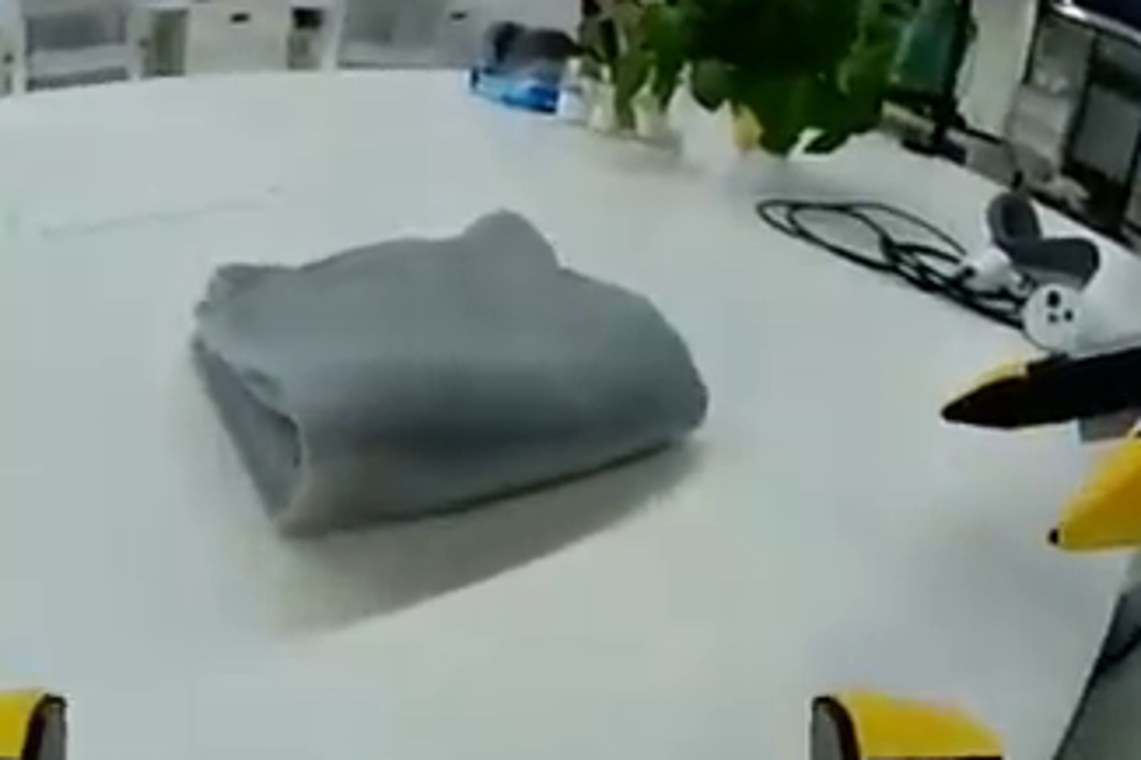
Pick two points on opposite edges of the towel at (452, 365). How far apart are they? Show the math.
Actual size ~ 20.1 cm
Opposite edges: (217, 412), (670, 322)
Size in pixels = sqrt((670 - 217)**2 + (412 - 322)**2) = 462 px
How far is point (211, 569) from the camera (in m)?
0.23
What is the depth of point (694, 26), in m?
0.70
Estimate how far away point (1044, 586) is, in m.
0.26
